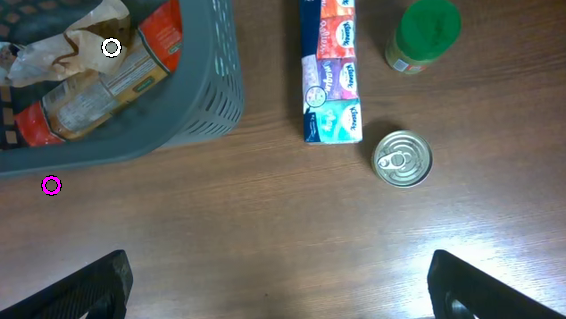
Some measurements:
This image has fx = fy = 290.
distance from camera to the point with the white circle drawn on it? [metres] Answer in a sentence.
The image puts the point with the white circle drawn on it at a depth of 0.375 meters.
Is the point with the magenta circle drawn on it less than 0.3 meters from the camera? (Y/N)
N
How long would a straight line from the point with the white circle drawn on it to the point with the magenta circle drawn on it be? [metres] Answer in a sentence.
From the point with the white circle drawn on it to the point with the magenta circle drawn on it it is 0.272 meters.
